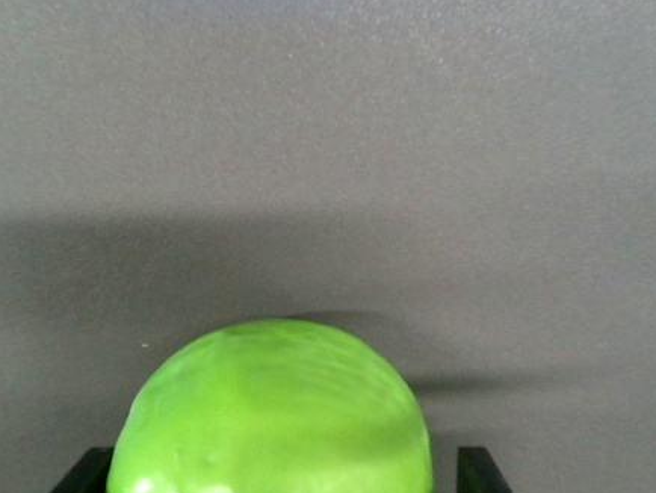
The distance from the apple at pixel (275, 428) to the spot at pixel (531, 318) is 9.1 cm.
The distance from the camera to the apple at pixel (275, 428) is 11.3 cm.
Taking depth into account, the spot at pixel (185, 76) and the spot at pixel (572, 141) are 10.4 cm apart.
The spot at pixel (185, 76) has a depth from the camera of 15.2 cm.
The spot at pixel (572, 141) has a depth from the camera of 15.9 cm.
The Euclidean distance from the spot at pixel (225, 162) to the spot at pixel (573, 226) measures 9.7 cm.
